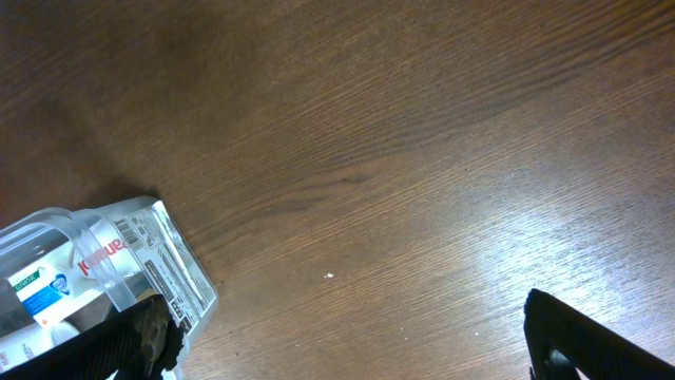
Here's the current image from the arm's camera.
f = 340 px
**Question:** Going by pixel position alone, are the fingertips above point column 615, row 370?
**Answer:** Yes.

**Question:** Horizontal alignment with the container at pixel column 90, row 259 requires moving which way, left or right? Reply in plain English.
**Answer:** Compared with the jaws, the container at pixel column 90, row 259 is off to the left.

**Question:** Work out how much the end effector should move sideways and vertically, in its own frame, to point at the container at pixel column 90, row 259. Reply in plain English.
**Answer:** In the gripper's frame, pointing the fingers straight at the container at pixel column 90, row 259 calls for a shift of 13.5 cm left and 4.2 cm down.

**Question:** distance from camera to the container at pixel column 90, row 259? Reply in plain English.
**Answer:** The camera is separated from the container at pixel column 90, row 259 by 18.7 cm.

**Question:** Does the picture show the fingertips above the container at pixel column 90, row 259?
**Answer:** No.

